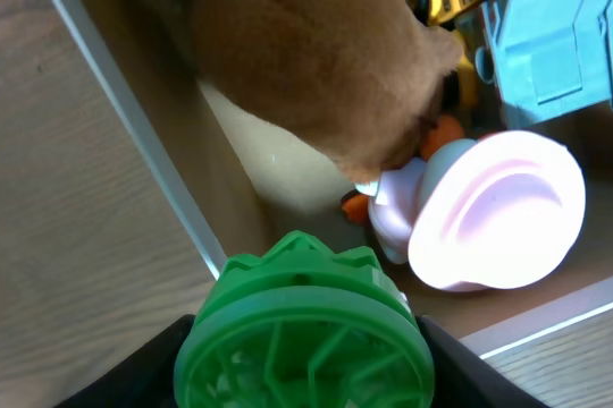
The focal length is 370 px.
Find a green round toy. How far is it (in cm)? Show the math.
Location: (304, 340)
Edge pixels: (195, 320), (414, 320)
Size in the image = 414 - 195 = 219 px
Real size ≈ 4.3 cm
Distance = focal length × real size / size in the image = 370 × 4.3 / 219 = 7.3 cm
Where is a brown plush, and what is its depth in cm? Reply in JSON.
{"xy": [333, 66], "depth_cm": 12.0}
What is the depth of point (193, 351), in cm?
6.8
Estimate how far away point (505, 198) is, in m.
0.12
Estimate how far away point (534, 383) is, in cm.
25.3
